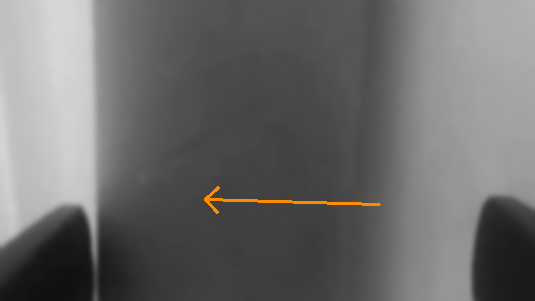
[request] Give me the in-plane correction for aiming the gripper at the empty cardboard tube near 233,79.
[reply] About 0.4in left and 1.5in up.
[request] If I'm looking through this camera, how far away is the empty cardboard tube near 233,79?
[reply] I'd estimate 4.1in.
